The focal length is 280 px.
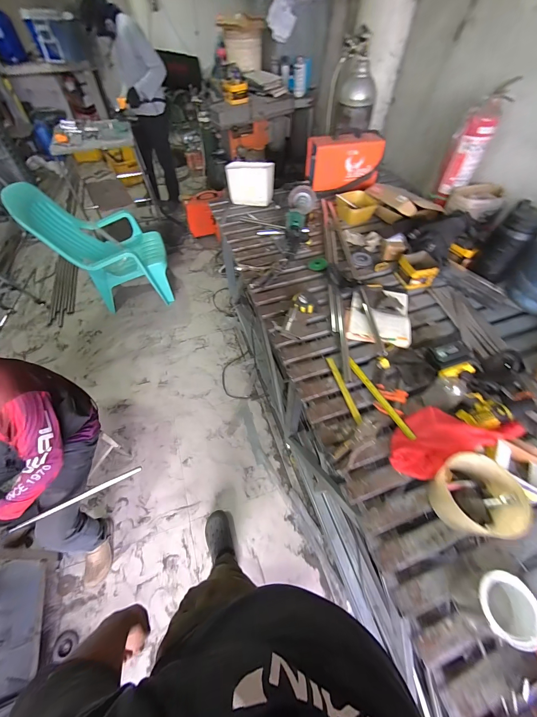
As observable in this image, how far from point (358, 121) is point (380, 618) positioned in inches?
92.50

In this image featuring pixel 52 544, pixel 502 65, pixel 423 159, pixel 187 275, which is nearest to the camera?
pixel 52 544

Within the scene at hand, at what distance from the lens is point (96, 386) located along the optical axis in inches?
73.50

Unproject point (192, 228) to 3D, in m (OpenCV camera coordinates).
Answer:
(-0.692, -1.180, 2.574)

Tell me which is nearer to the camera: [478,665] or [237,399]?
[478,665]

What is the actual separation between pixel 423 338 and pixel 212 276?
1.91m

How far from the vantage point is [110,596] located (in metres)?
1.24

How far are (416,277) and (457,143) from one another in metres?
0.66

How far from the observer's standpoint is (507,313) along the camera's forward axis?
3.487 ft

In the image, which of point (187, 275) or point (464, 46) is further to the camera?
point (187, 275)

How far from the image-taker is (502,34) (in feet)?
3.84

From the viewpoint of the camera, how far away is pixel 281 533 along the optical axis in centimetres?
138.5

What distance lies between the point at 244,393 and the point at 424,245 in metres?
1.26

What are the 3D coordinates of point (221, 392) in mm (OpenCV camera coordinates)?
(-306, 223, 1834)

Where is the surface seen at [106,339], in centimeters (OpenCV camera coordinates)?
(-121.0, -14.6, 211.1)

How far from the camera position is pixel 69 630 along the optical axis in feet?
3.82

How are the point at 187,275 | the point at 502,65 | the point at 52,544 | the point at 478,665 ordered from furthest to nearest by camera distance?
1. the point at 187,275
2. the point at 502,65
3. the point at 52,544
4. the point at 478,665

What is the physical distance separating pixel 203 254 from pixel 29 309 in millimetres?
1486

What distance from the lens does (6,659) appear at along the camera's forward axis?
1057 millimetres

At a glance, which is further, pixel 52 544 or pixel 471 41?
pixel 471 41

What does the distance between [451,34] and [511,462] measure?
73.39 inches

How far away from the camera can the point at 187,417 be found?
174.0 centimetres

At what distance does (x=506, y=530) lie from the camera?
0.60m
